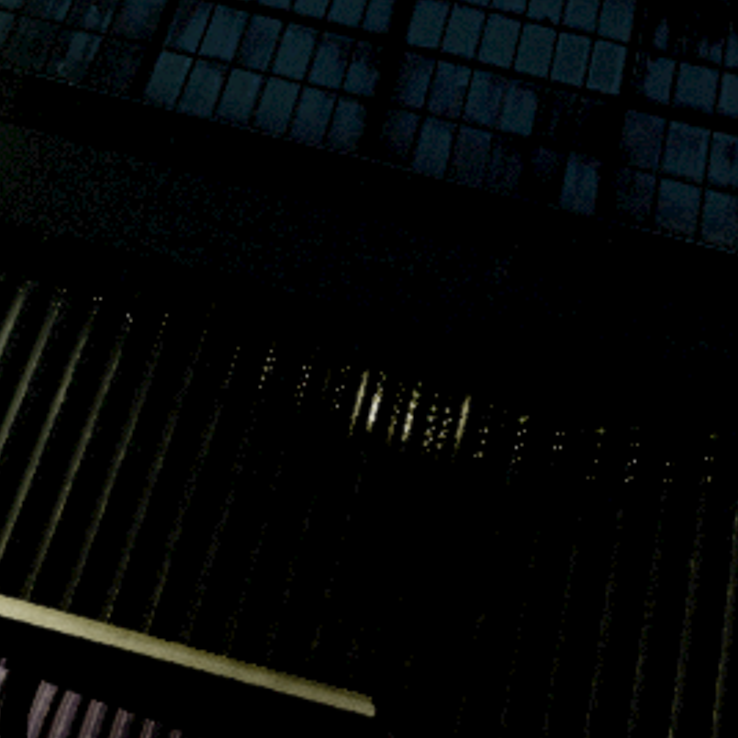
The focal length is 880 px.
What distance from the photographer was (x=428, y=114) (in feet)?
14.4

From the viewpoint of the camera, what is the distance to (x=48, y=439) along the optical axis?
3.90 m

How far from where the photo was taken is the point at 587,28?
14.8 ft

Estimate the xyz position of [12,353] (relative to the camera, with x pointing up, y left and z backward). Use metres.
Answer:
(0.10, 1.56, -3.97)

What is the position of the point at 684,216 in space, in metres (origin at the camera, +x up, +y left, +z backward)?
(0.79, -1.59, -4.31)

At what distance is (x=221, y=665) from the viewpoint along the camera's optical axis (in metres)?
3.48

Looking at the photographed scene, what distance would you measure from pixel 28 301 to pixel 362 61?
6.63 feet

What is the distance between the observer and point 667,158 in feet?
14.3

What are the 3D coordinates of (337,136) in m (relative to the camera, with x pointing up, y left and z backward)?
(1.21, 0.16, -4.36)

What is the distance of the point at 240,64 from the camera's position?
4435 mm

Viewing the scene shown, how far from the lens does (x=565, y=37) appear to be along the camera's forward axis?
450 cm

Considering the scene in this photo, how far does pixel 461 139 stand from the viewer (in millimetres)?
4369

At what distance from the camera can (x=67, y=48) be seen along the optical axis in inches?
175
